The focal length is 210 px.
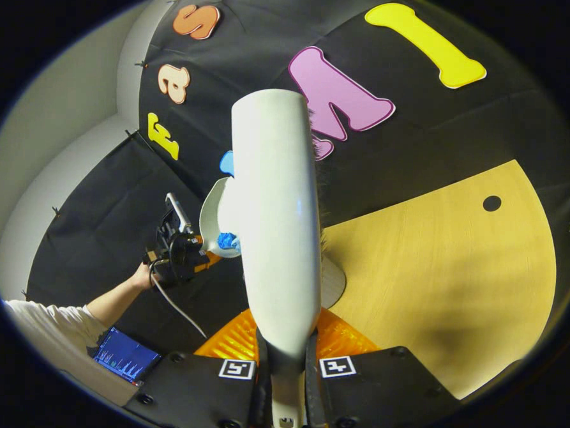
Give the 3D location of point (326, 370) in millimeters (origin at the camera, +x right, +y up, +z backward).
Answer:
(16, -64, -56)

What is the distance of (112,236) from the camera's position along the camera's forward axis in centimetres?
109.7

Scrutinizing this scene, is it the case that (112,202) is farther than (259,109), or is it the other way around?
(112,202)

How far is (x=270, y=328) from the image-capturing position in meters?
0.083

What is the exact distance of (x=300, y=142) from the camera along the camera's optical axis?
3.25 inches

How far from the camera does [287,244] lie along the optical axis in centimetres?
8.0

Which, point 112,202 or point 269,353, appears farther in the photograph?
point 112,202

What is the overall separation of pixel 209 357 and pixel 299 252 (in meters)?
0.063

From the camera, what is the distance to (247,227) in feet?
0.276

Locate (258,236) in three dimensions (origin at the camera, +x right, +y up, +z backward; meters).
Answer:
(-0.010, -0.010, -0.082)

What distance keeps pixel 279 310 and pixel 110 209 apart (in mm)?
1485

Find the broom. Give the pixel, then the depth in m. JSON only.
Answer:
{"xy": [273, 229], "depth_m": 0.080}

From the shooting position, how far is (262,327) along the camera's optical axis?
0.086 m

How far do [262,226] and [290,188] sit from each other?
1.9cm

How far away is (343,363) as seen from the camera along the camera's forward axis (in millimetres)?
58

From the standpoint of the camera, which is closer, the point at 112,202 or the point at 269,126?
the point at 269,126

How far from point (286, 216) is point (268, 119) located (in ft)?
0.150

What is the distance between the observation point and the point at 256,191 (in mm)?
81
